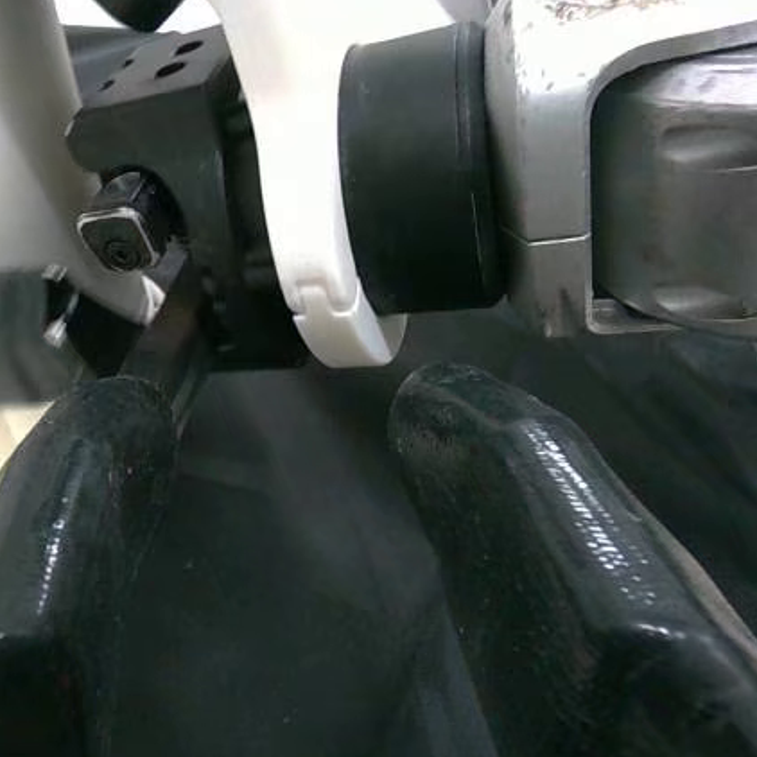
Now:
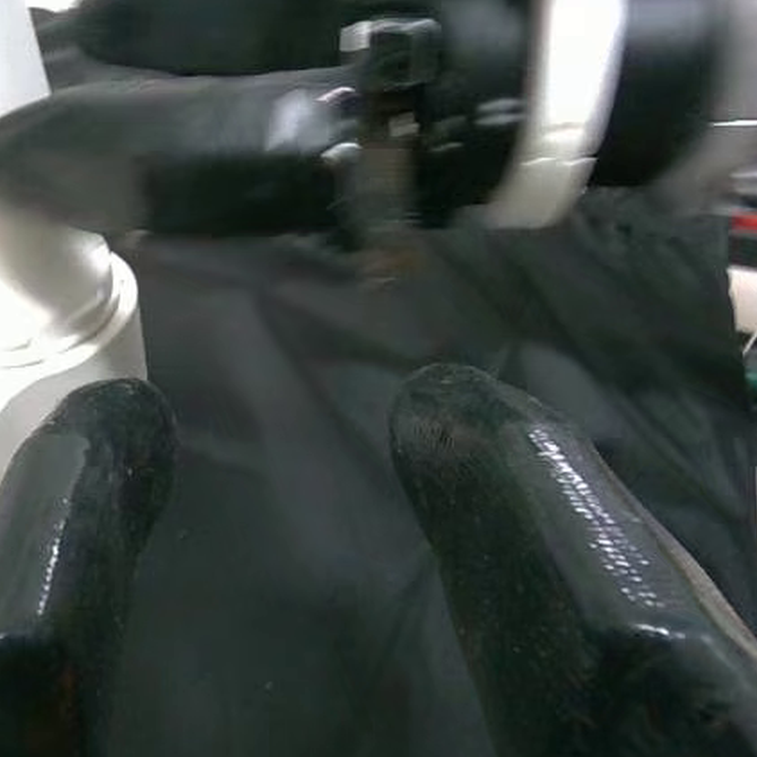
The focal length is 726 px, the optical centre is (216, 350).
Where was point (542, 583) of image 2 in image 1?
on the gripper
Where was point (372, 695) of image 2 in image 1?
[391, 722]
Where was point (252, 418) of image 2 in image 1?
[256, 438]
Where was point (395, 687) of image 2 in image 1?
[414, 713]
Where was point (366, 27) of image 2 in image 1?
moved
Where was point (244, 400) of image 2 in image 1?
[248, 420]
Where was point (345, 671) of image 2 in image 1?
[363, 698]
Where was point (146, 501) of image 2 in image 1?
on the gripper
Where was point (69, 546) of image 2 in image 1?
on the gripper
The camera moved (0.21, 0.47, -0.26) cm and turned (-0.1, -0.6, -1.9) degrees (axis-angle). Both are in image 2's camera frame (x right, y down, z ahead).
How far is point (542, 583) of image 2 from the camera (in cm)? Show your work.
Match in image 1: it moves with the camera, so can't triangulate
Depth by eye ~ 6.1 cm
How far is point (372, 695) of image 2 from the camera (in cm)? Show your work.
Match in image 1: (391, 722)
Lens distortion: small
Without the rotation = (391, 722) rotated by (0.1, 0.6, 1.9) degrees = (386, 727)
Disparity in y = 727 - 695 = 32 px
Pixels from centre = 727 - 350 = 377 px
Depth = (focal length * move down - pixels from centre * move ahead) / disparity = (726 * 0.47 - 377 * (-0.26)) / 32 = (341.22 - (-98.02)) / 32 = 439.24 / 32 = 13.7 cm
